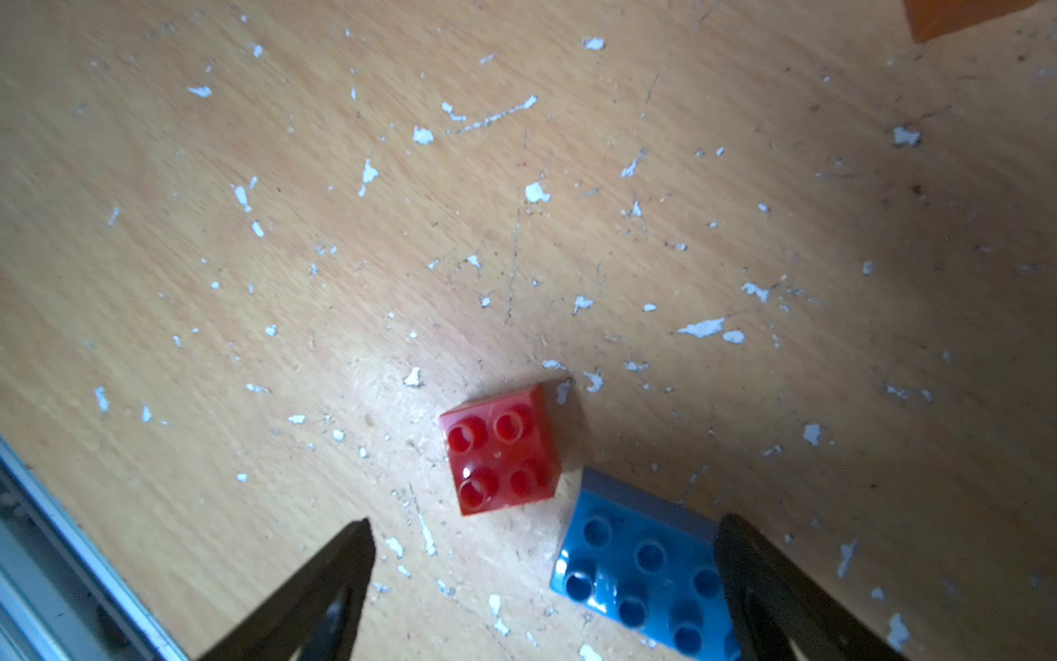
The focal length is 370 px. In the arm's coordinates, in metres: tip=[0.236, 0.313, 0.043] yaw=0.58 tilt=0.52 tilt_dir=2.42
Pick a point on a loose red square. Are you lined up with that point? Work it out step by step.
Loose red square: at (499, 453)
Going straight down, the gripper lands at: (545, 508)
Error right in the image ≈ -0.015 m
Error up in the image ≈ 0.014 m
Image right, in the arm's axes = (cos(yaw), sin(yaw)) = (cos(0.58), sin(0.58)) = (0.836, 0.548)
Image up, in the arm's axes = (-sin(yaw), cos(yaw)) = (-0.548, 0.836)
Move = error right × image right + error up × image up = -0.015 × (0.836, 0.548) + 0.014 × (-0.548, 0.836) = (-0.020, 0.003) m
Goal = tip + move = (0.236, 0.313) + (-0.020, 0.003) = (0.216, 0.316) m
Distance to move = √((-0.020)² + 0.003²) = 0.02022 m
Lined up (within 0.02 m)? 0.02022 ≥ 0.02, so no
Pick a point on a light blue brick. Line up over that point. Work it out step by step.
Light blue brick: at (641, 572)
Going straight down, the gripper lands at: (545, 508)
Error right in the image ≈ 0.027 m
Error up in the image ≈ -0.015 m
Image right, in the arm's axes = (cos(yaw), sin(yaw)) = (cos(0.58), sin(0.58)) = (0.836, 0.548)
Image up, in the arm's axes = (-sin(yaw), cos(yaw)) = (-0.548, 0.836)
Move = error right × image right + error up × image up = 0.027 × (0.836, 0.548) + (-0.015) × (-0.548, 0.836) = (0.031, 0.002) m
Goal = tip + move = (0.236, 0.313) + (0.031, 0.002) = (0.267, 0.315) m
Distance to move = √(0.031² + 0.002²) = 0.031 m
Lined up before moving (within 0.02 m)? 0.031 ≥ 0.02, so no
